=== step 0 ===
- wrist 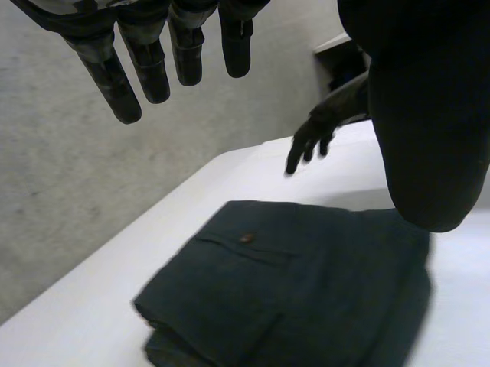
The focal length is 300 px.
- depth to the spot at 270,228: 425 millimeters
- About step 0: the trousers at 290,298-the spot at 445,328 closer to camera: the spot at 445,328
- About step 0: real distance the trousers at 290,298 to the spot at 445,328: 128 millimeters
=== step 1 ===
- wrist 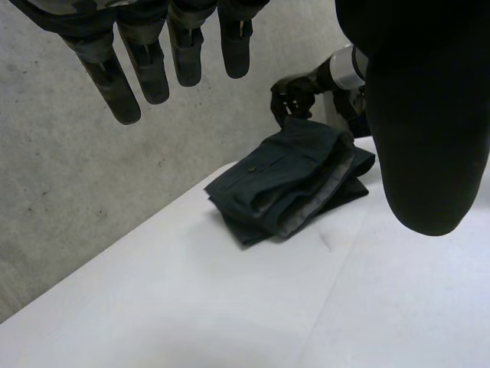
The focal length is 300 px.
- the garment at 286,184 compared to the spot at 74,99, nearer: the garment at 286,184
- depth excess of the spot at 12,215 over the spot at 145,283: 92 millimeters
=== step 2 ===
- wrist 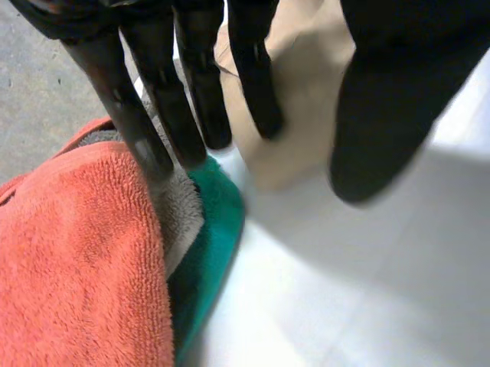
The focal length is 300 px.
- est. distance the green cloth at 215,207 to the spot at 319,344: 94 millimeters
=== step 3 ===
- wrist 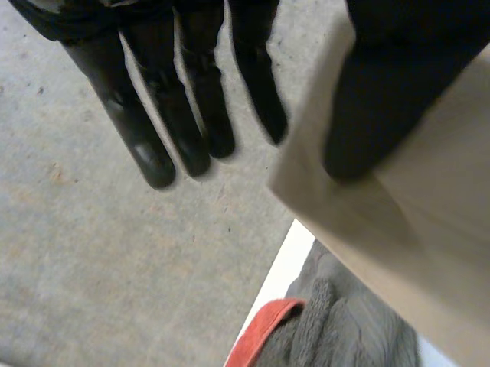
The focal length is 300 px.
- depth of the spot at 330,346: 205 millimeters
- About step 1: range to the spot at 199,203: 716 millimeters
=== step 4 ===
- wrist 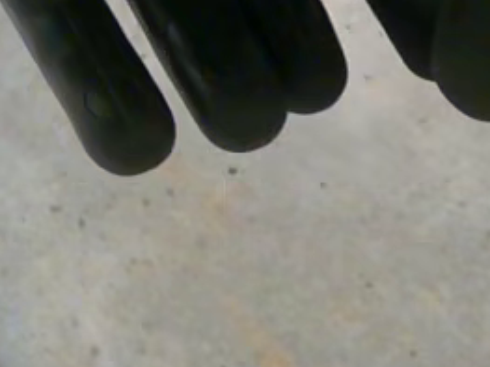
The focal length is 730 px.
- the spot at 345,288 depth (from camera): 573 millimeters
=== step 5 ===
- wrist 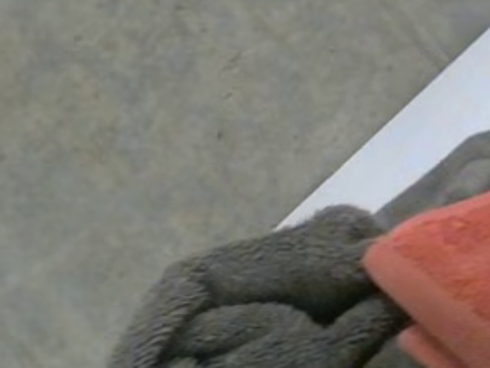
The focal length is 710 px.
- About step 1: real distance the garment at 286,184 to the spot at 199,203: 337 millimeters
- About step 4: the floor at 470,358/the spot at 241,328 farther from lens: the spot at 241,328
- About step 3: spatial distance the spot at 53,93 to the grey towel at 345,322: 550 millimeters
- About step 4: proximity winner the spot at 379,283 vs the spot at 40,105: the spot at 379,283
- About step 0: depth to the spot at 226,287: 348 millimeters
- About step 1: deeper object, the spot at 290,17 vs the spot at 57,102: the spot at 290,17
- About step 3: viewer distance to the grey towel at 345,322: 207 millimeters
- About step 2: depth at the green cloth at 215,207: 185 millimeters
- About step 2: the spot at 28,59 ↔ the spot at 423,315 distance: 584 millimeters
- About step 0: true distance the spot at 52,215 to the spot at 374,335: 612 millimeters
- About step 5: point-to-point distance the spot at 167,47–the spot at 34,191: 177 millimeters
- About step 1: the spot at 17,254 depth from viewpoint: 550 millimeters
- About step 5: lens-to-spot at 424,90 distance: 677 millimeters
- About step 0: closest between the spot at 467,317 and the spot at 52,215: the spot at 467,317
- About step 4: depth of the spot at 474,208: 546 millimeters
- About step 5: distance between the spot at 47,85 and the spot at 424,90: 352 millimeters
